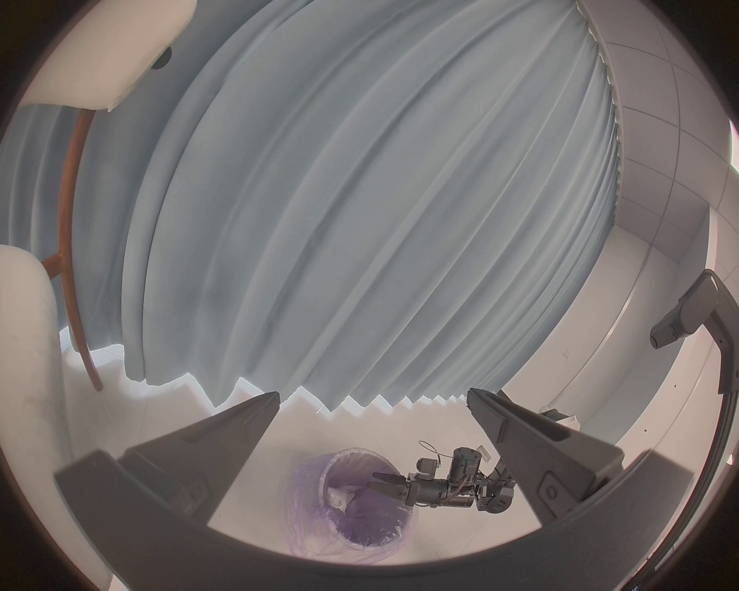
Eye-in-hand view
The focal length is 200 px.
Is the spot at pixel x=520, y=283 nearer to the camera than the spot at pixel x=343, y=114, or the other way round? The spot at pixel x=343, y=114 is nearer the lens.
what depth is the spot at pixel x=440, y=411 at Roughly 1.132 m from the viewpoint.
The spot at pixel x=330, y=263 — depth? Estimated at 0.446 m.
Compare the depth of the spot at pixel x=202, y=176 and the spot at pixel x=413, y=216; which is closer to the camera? It's the spot at pixel x=202, y=176.
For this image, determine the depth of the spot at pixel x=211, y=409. 0.433 m, roughly.
